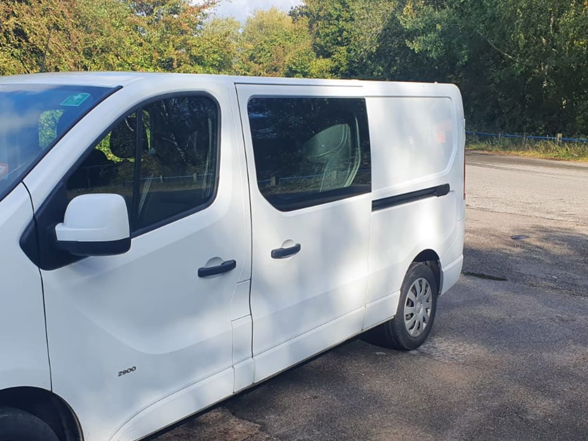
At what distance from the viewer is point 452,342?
5580mm

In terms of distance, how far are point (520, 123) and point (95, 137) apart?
114 ft

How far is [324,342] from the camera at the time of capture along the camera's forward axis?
168 inches

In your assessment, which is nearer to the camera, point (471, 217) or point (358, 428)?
point (358, 428)

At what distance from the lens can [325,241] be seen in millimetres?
4165

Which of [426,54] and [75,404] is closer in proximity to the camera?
[75,404]

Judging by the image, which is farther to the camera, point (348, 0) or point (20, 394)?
point (348, 0)

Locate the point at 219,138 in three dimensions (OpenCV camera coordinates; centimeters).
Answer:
(-38, -41, 351)

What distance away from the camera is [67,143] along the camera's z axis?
2900 millimetres

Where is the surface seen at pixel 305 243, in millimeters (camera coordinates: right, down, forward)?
(70, 134, 3996)

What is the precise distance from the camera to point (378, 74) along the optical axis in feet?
140

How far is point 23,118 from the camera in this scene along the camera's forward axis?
3135 mm

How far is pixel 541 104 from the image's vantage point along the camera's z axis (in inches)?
1311

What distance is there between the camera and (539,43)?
29922mm

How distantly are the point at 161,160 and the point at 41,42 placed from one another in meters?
14.1

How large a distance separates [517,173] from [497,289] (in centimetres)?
1378

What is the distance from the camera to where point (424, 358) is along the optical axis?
17.0 feet

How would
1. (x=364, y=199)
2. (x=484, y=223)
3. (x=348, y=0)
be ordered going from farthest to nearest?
(x=348, y=0), (x=484, y=223), (x=364, y=199)

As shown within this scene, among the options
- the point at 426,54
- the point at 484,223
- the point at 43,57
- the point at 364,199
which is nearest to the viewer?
the point at 364,199

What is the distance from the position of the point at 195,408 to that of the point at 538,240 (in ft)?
24.6

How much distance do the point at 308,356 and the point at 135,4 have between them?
24.0 meters

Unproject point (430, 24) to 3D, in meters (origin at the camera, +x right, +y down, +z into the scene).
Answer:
(6.52, -9.31, 33.06)

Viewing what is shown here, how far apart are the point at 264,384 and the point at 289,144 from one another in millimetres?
1696
